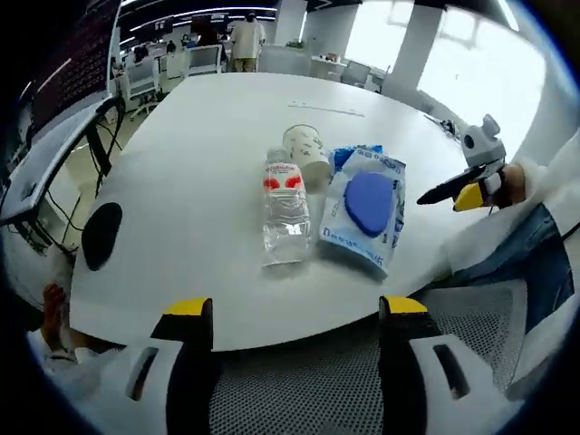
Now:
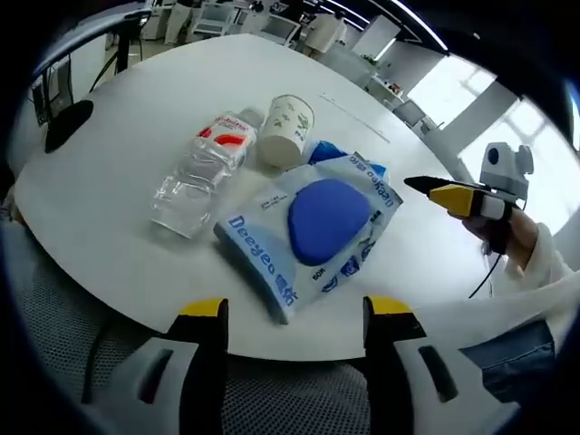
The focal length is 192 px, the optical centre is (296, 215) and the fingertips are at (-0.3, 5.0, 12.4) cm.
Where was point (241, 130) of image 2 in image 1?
[293, 170]
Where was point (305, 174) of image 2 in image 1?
[341, 179]
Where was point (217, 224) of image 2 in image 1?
[318, 240]
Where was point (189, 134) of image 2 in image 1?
[242, 190]
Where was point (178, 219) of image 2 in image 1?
[290, 252]
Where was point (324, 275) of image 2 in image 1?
[388, 238]
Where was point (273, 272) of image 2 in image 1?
[363, 250]
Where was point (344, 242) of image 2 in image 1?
[388, 211]
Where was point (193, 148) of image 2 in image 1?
[272, 198]
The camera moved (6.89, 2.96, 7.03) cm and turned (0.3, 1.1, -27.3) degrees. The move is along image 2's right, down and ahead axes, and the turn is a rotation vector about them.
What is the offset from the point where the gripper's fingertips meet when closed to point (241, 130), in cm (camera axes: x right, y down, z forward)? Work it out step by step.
Match in image 1: (293, 170)
Lens distortion: too large to triangulate
Depth by eye ≈ 16.3 cm
Right of the camera ≈ -5.1 cm
Down from the camera ≈ -7.9 cm
Offset = (right, down, depth) - fingertips = (-5.1, -7.9, 16.3) - (-0.3, 5.0, 12.4) = (-4.8, -12.9, 3.9) cm
Would closing now pinch that exact spot? no
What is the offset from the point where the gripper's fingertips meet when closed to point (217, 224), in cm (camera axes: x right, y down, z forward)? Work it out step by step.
Match in image 1: (318, 240)
Lens distortion: small
With the camera's turn undone = (318, 240) rotated by (-0.3, -1.1, 27.3) degrees = (300, 247)
Shift in x = 300 - 217 = 83 px
Pixels from centre = 300 - 296 = 4 px
Depth = (focal length × move right - pixels from centre × move ahead) / shift = (192 × 6.89 - 4 × 7.03) / 83 = (1322.88 - 28.12) / 83 = 1294.76 / 83 = 15.6 cm
Right of the camera ≈ -6.8 cm
Down from the camera ≈ 0.8 cm
Offset = (right, down, depth) - fingertips = (-6.8, 0.8, 15.6) - (-0.3, 5.0, 12.4) = (-6.5, -4.2, 3.2) cm
Would closing now pinch that exact spot? no
